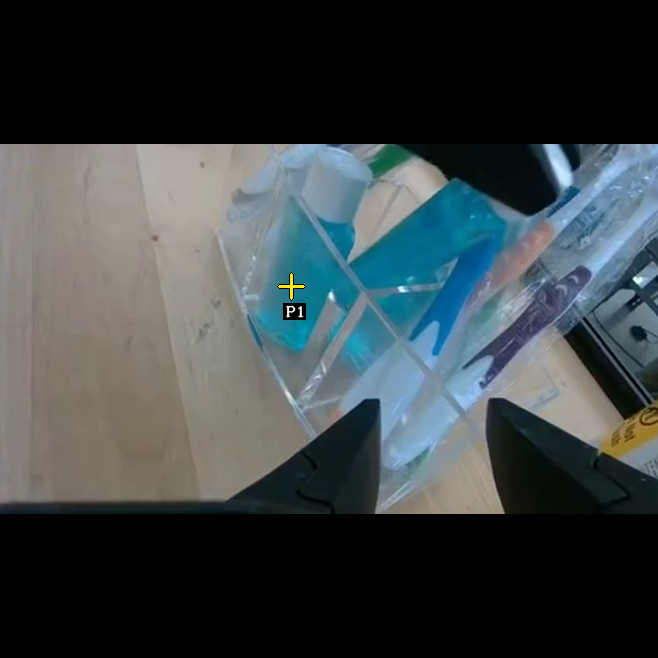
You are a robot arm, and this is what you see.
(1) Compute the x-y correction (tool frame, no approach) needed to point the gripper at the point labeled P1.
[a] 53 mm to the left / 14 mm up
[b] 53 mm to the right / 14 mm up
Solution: a
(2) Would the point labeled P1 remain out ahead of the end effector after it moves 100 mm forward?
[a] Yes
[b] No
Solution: b
